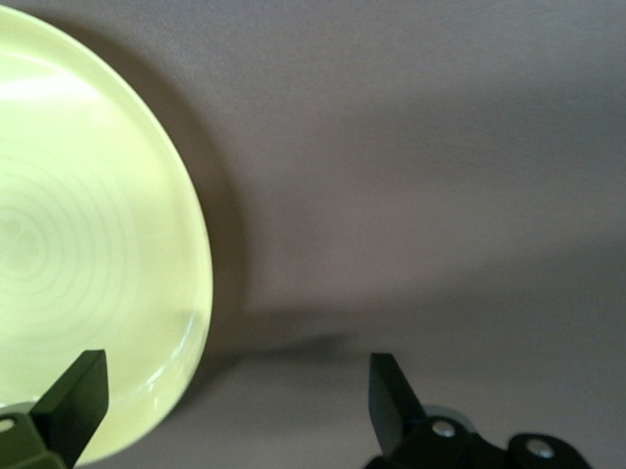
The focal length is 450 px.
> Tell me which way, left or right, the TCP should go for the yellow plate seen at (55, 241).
Left.
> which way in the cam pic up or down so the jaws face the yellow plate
Up.
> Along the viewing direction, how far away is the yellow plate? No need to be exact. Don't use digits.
Eighteen centimetres.
